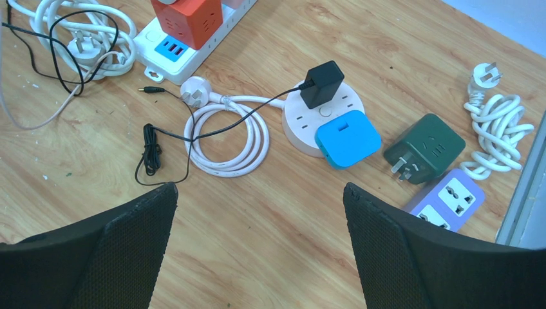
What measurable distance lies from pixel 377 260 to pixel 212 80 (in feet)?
1.070

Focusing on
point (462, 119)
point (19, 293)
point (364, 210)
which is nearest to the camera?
point (19, 293)

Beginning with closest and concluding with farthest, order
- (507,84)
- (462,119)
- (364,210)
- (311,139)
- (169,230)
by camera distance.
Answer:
(364,210)
(169,230)
(311,139)
(462,119)
(507,84)

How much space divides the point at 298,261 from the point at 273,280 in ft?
0.113

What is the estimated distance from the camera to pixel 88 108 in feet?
1.137

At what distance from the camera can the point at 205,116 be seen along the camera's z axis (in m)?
0.347

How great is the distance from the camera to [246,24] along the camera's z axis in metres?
0.407

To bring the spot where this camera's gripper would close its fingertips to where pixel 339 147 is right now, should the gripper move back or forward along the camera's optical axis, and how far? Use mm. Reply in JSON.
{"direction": "forward", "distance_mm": 159}

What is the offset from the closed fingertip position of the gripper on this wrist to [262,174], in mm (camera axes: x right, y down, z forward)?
(-4, 7, 188)

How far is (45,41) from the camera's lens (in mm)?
322

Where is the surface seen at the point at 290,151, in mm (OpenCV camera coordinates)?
(25, -2, 350)

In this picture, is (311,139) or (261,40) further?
(261,40)

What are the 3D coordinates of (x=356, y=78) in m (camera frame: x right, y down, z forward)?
(0.122, -0.105, 0.393)

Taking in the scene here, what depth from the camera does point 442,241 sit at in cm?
7.2

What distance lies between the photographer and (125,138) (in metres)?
0.338

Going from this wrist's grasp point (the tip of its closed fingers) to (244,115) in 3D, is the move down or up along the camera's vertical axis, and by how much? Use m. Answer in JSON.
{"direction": "up", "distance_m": 0.066}

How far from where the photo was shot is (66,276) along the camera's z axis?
6.9 centimetres

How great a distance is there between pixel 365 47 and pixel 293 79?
0.415ft

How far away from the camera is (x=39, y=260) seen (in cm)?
6.1

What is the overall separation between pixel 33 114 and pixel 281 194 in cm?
32.0

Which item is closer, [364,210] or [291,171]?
[364,210]

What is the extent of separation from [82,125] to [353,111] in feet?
1.078

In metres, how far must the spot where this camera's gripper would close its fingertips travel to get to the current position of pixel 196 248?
0.194

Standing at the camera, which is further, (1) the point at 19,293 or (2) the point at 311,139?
(2) the point at 311,139

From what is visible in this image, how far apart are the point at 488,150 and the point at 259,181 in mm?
296

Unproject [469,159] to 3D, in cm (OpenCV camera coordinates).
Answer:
(26.5, 1.0, 36.6)

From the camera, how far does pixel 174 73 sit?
33.9 cm
